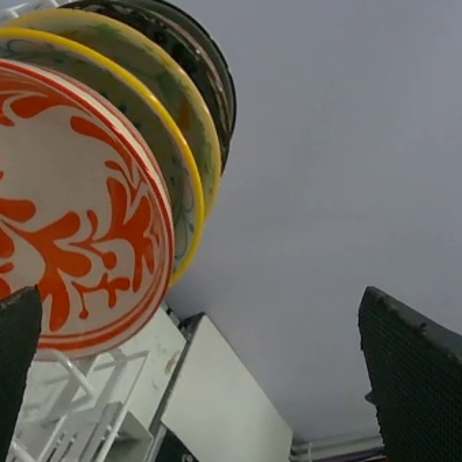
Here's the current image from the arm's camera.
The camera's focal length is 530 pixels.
Looking at this photo, what's the depth of the red-orange leafed bowl @ x=10, y=211?
A: 37.4 cm
B: 21.1 cm
B
aligned with the red-orange leafed bowl @ x=10, y=211 within 3 cm?
A: No
B: Yes
A
